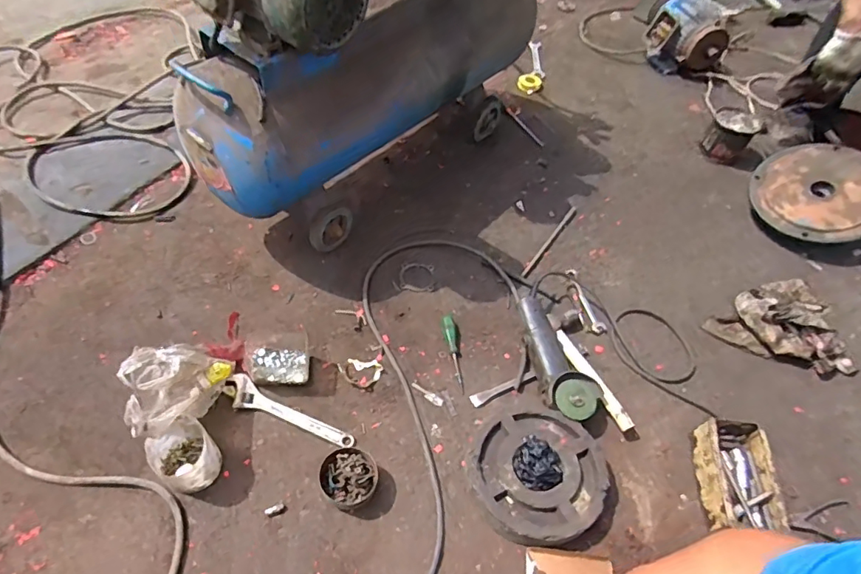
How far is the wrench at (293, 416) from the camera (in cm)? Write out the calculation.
Edge pixels: (232, 377), (353, 447)
Physical size across the view: about 27.1 cm
Apparent size = sqrt((353 - 232)^2 + (447 - 377)^2) = 140 px
Focal length: about 530 px
Distance from the camera = focal length * physical size / apparent size = 530 * 27.1 / 140 = 102.6 cm
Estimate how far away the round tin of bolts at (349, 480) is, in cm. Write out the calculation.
Edge pixels: (349, 448), (349, 512)
Physical size across the view: about 11.5 cm
Apparent size = 512 - 448 = 64 px
Distance from the camera = focal length * physical size / apparent size = 530 * 11.5 / 64 = 95.2 cm
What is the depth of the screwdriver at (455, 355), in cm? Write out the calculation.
Edge pixels: (446, 314), (464, 392)
Physical size across the view: about 17.1 cm
Apparent size = sqrt((464 - 446)^2 + (392 - 314)^2) = 80 px
Distance from the camera = focal length * physical size / apparent size = 530 * 17.1 / 80 = 113.3 cm
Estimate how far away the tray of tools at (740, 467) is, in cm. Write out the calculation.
Edge pixels: (723, 420), (750, 528)
Physical size across the view: about 20.4 cm
Apparent size = sqrt((750 - 723)^2 + (528 - 420)^2) = 111 px
Distance from the camera = focal length * physical size / apparent size = 530 * 20.4 / 111 = 97.4 cm
